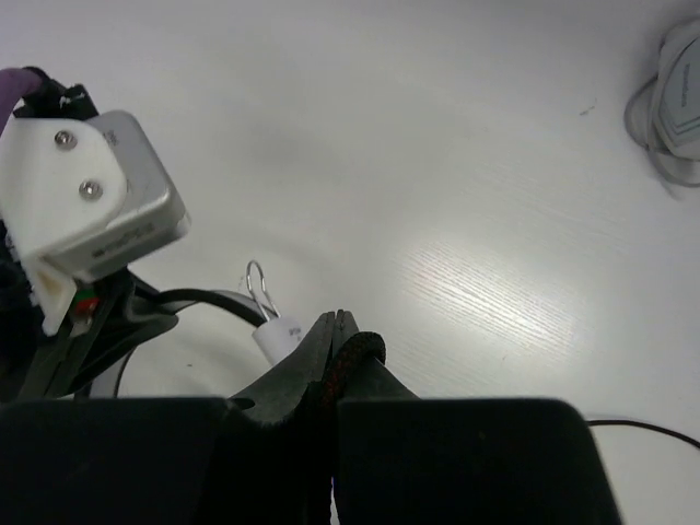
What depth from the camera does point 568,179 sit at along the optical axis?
1.387 feet

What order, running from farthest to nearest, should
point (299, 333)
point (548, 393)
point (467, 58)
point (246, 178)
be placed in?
point (467, 58) > point (246, 178) > point (548, 393) > point (299, 333)

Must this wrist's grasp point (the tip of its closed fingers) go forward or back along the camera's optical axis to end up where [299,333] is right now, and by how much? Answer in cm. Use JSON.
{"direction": "forward", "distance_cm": 10.0}

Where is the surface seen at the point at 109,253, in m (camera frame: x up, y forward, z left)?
(0.004, 0.133, 0.075)

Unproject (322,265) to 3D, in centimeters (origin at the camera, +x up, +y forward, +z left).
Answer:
(0.0, 40.3, 2.8)

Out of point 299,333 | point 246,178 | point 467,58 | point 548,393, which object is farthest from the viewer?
point 467,58

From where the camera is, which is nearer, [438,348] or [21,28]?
[438,348]

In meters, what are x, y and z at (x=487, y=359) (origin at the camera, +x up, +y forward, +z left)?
(-0.084, 0.385, -0.121)

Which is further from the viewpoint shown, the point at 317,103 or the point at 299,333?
the point at 317,103

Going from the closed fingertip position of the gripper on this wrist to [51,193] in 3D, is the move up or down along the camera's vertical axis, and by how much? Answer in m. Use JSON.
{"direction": "up", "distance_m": 0.040}

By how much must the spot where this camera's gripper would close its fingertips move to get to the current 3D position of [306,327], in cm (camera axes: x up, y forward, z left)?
(-3.7, 24.2, 3.6)

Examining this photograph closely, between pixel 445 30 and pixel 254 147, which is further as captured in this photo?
pixel 445 30

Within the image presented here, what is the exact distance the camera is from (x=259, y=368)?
383mm

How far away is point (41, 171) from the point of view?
12.2 cm

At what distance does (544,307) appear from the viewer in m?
0.395

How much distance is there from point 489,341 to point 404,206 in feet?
0.486

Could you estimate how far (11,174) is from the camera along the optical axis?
121 millimetres

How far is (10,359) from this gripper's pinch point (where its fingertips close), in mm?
124

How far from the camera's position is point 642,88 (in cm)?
44.5

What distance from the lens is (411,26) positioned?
0.461m

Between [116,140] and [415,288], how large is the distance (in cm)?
30.4

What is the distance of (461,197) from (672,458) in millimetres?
291

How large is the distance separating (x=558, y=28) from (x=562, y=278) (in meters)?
0.275

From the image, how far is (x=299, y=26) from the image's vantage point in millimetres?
461

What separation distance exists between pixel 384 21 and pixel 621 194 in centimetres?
30.3

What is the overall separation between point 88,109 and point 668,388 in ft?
1.529

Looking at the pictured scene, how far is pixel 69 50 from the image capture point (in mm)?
453
